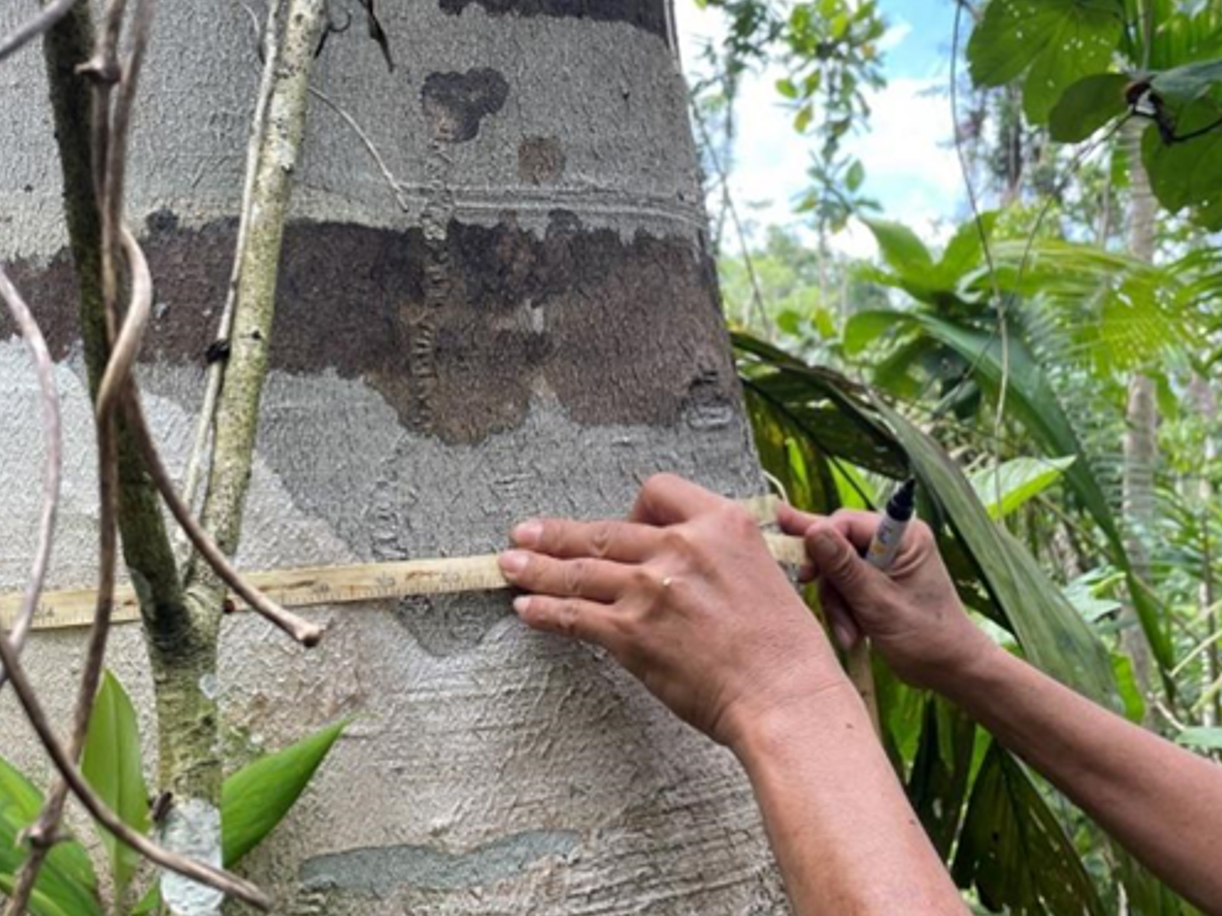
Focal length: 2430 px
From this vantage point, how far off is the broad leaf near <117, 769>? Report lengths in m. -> 1.27
